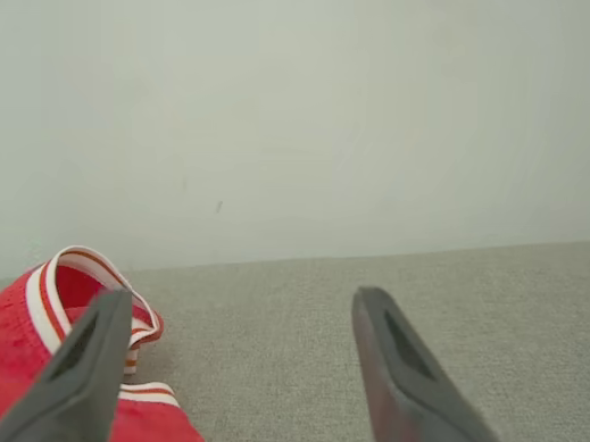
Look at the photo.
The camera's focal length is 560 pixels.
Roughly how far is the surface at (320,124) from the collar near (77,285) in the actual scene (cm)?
33.0 centimeters

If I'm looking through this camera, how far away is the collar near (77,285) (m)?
0.294 meters

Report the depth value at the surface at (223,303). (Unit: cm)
39.1 centimeters

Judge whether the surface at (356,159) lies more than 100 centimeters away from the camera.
No

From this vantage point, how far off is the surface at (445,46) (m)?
0.529 meters

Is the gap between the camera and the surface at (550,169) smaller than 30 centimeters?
No

